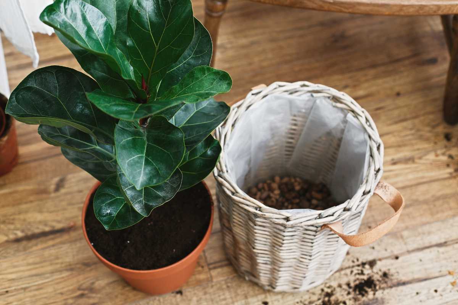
Which has the larger distance to the camera, the woven wicker basket at (294, 233) or the plastic liner inside basket at (299, 144)? Answer: the plastic liner inside basket
Which has the larger distance to the camera, the terracotta pot at (155, 275) or the spot at pixel (89, 116)? Answer: the terracotta pot at (155, 275)
Which has the larger distance to the camera, the basket rim at (307, 214) or the spot at pixel (345, 167)? Answer: the spot at pixel (345, 167)
Which has the larger distance to the camera, the spot at pixel (267, 57) or the spot at pixel (278, 217)? Answer: the spot at pixel (267, 57)
Say whether the pot rim at (149, 270) is located less than 2000 mm from the camera that shot this. Reply YES or NO. Answer: YES
